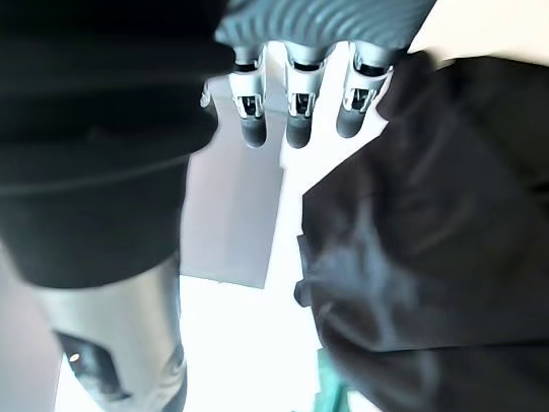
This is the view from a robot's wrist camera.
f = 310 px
**Does point (x=182, y=203) appear deeper in the image than point (x=334, y=244)?
Options: No | Yes**
No

**Which of the two, point (x=178, y=264) or point (x=374, y=82), is further from the camera?
Options: point (x=374, y=82) | point (x=178, y=264)**
point (x=374, y=82)

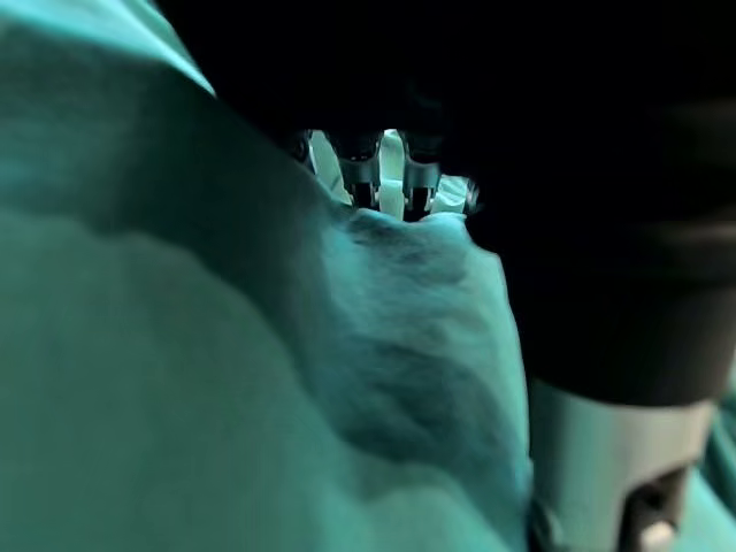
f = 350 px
**Does point (x=298, y=270) appear deeper in the image than point (x=174, y=444)?
Options: No | Yes**
Yes

**Which of the two, point (x=63, y=294) or point (x=211, y=209), is further from the camera?
Options: point (x=211, y=209) | point (x=63, y=294)**
point (x=211, y=209)

